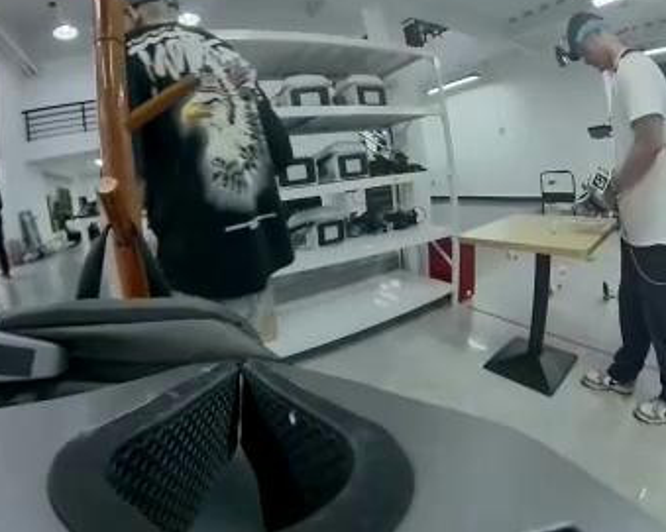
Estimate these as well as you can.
Question: Depth of pixel (279,428) from the viewer? In inches, please.
Answer: 3.4 inches

Question: Does the camera see pixel (14,381) from a shorter distance than pixel (393,462)?
Answer: No

Question: Please report the distance between the lens and pixel (272,63). In inches, please.
Answer: 60.2 inches

Question: I'm checking: pixel (287,324) further than 160 inches from the camera?
Answer: No

Question: Depth ordering question: pixel (429,16) in front of pixel (207,187) relative to the camera?
Answer: No

